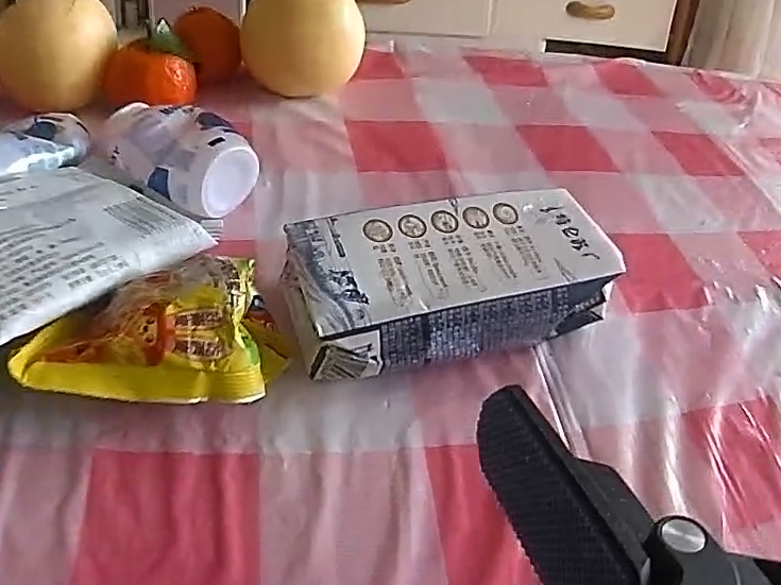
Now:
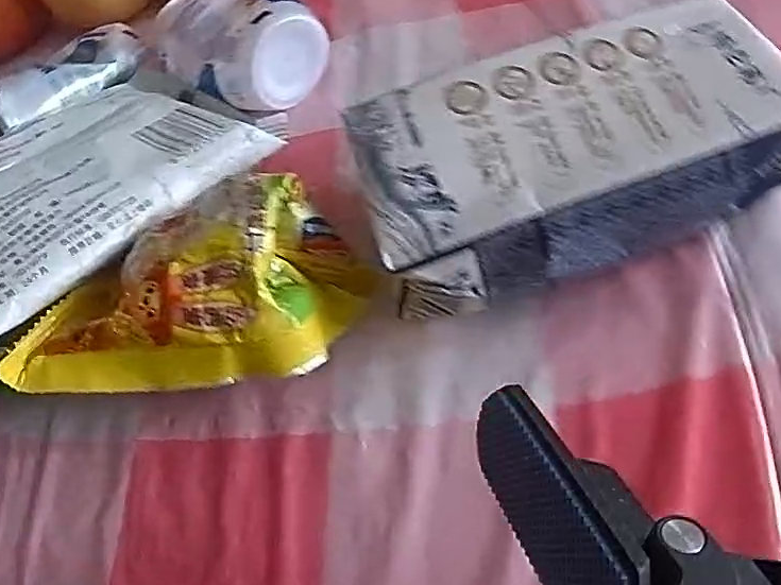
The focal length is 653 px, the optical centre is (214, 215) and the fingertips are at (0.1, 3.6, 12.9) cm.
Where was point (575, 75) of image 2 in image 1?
[455, 228]
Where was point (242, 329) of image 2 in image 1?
[218, 361]
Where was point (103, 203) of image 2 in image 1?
[92, 255]
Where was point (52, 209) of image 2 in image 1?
[51, 250]
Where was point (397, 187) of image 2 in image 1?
[327, 282]
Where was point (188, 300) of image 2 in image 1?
[179, 334]
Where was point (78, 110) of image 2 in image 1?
[47, 178]
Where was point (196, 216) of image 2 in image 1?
[176, 277]
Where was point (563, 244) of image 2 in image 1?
[440, 336]
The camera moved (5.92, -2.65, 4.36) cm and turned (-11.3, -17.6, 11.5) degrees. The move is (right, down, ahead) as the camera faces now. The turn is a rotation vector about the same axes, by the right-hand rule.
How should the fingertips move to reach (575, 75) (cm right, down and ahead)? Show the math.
Same point in image 1: (455, 228)
Lens distortion: too large to triangulate
Depth by eye ≈ 15.2 cm
Right of the camera ≈ 9.6 cm
Down from the camera ≈ -3.7 cm
Offset = (right, down, depth) − fingertips = (9.6, -3.7, 15.2) − (0.1, 3.6, 12.9) = (9.5, -7.3, 2.3) cm
Would closing now pinch that exact spot? no
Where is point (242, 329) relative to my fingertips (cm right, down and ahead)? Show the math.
Same point in image 1: (218, 361)
Lens distortion: small
Without the rotation = (218, 361) rotated by (11.3, 17.6, -11.5) degrees = (440, 210)
Shift in x = 440 − 242 = 198 px
Pixels from centre = 440 − 214 = 226 px
Depth = (focal length × move right − pixels from centre × move ahead) ÷ shift = (653 × 5.92 − 226 × 4.36) ÷ 198 = (3865.76 − 985.36) ÷ 198 = 2880.4 ÷ 198 = 14.5 cm
Right of the camera = (x − centre x) × depth ÷ focal length = (242 − 214) × 14.5 ÷ 653 = 0.6 cm
Down from the camera = (y − centre y) × depth ÷ focal length = (329 − 215) × 14.5 ÷ 653 = 2.5 cm
Offset = (right, down, depth) − fingertips = (0.6, 2.5, 14.5) − (0.1, 3.6, 12.9) = (0.5, -1.1, 1.6) cm
Would closing now pinch that exact spot? no
